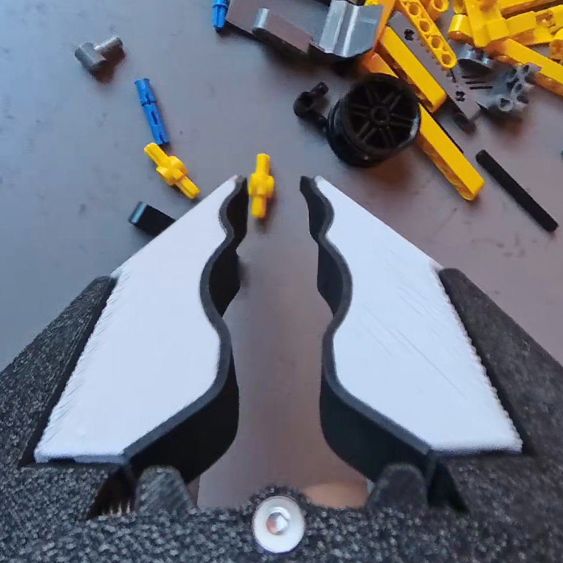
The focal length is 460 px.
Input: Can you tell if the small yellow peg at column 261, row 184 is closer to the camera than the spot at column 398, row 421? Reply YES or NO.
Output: NO
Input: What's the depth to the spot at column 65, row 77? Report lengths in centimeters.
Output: 15
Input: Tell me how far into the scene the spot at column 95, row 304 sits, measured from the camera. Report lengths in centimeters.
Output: 9
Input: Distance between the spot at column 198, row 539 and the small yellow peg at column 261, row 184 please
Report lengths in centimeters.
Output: 13
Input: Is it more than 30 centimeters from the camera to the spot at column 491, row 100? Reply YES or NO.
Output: NO
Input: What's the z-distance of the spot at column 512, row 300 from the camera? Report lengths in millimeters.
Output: 194
